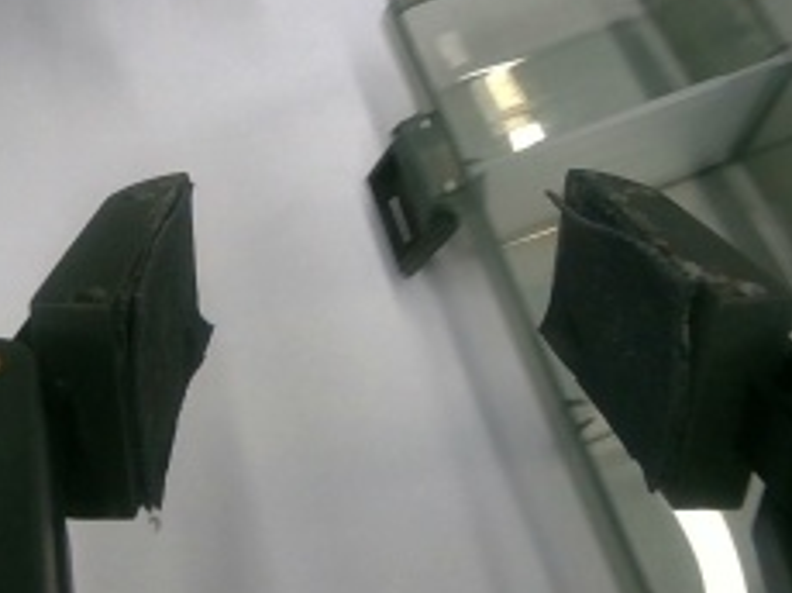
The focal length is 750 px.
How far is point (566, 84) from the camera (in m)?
0.19
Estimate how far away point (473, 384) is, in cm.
16.8
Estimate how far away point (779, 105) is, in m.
0.15
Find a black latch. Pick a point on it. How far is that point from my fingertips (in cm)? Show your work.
Where the fingertips would meet: at (382, 291), depth ≈ 11.2 cm
Black latch: at (411, 201), depth ≈ 16.6 cm
Ahead = object depth − fingertip depth = 16.6 − 11.2 = 5.4 cm
Right of the fingertips ≈ 1.1 cm
Down from the fingertips ≈ -1.7 cm
Distance = √(ahead² + right² + down²) = √(5.4² + 1.1² + (-1.7)²) = 5.8 cm
